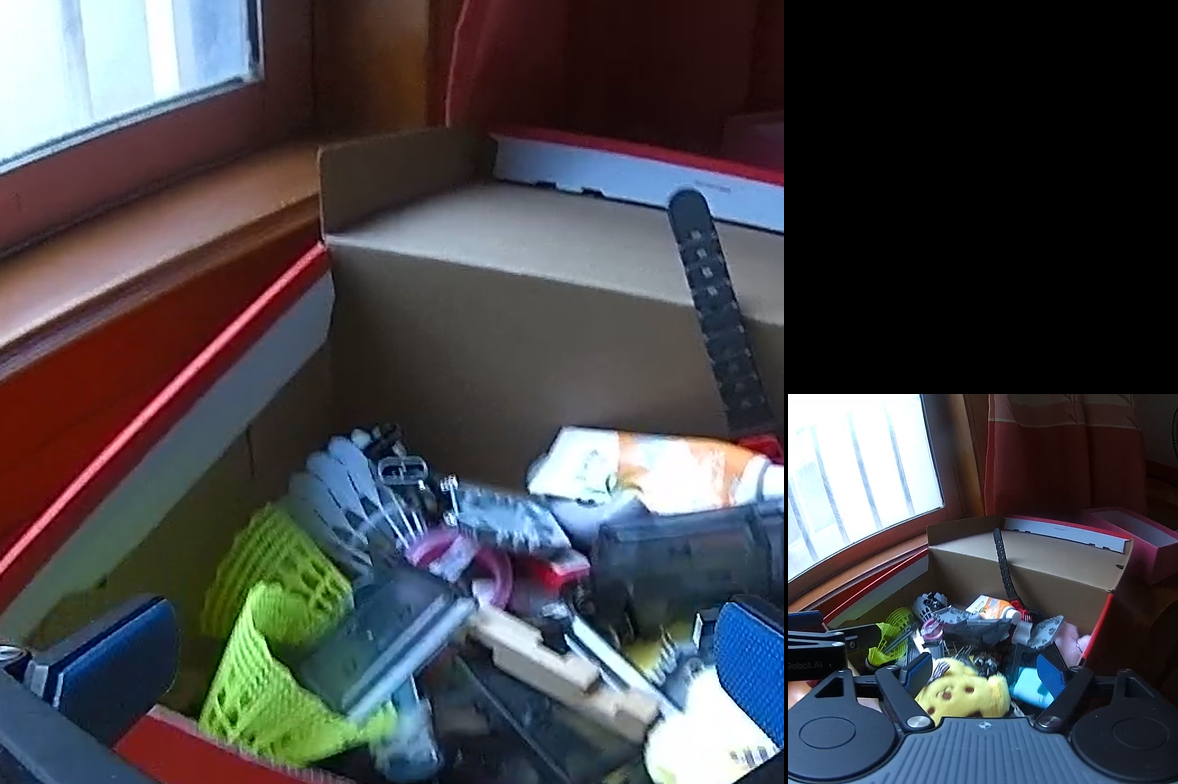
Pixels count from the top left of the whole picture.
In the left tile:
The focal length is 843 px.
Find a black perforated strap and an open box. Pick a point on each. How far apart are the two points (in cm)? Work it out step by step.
Black perforated strap: at (717, 317), depth ≈ 32.7 cm
Open box: at (656, 330), depth ≈ 34.4 cm
Difference across the image ≈ 2.2 cm
Depth difference = 34.4 − 32.7 = 1.7 cm
Straight-line distance = √(difference across the image² + depth difference²) = √(2.2² + 1.7²) = 2.8 cm
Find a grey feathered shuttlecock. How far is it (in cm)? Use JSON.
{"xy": [338, 491], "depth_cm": 34.8}
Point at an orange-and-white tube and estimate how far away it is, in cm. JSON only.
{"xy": [656, 470], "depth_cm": 34.8}
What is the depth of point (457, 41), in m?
0.499
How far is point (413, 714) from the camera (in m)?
0.266
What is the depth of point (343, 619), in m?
0.287
